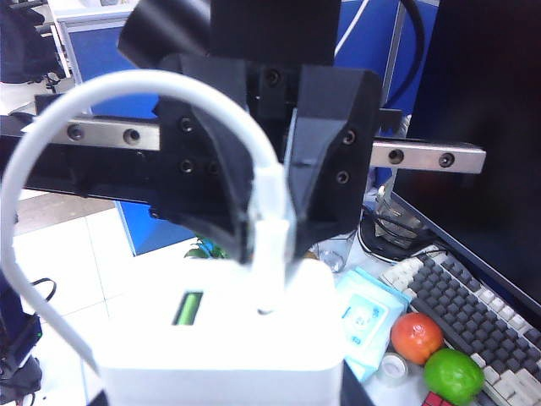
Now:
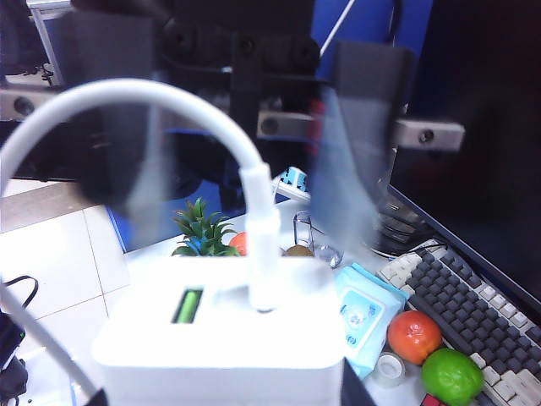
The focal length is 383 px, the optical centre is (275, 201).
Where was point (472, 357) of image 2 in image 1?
[472, 357]
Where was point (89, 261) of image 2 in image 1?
[91, 267]
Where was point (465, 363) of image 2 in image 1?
[466, 362]
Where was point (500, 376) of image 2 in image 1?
[500, 376]
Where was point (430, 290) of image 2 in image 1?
[431, 293]
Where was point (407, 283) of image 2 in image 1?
[409, 287]
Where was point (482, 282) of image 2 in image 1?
[481, 286]
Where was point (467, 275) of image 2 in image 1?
[466, 279]
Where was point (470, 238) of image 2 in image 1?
[470, 242]
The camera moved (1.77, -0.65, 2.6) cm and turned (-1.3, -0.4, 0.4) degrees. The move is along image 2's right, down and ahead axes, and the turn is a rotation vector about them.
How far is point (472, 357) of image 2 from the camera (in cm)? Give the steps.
Same point in image 1: (472, 357)
Lens distortion: small
Without the rotation = (472, 357) rotated by (1.3, 0.4, -0.4) degrees = (475, 346)
Disparity in y = 346 - 357 = -11 px
Pixels from centre = 346 - 201 = 145 px
Depth = (focal length · move down - pixels from centre · move ahead) / disparity = (383 · (-0.65) - 145 · 2.6) / (-11) = (-248.95 - 377) / (-11) = -625.95 / (-11) = 56.9 cm
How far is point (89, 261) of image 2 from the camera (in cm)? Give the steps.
Same point in image 1: (91, 267)
Lens distortion: small
Without the rotation = (91, 267) rotated by (1.3, 0.4, -0.4) degrees = (95, 259)
Disparity in x = 95 - 89 = 6 px, too small to triangulate
Estimated depth ≈ 183.4 cm
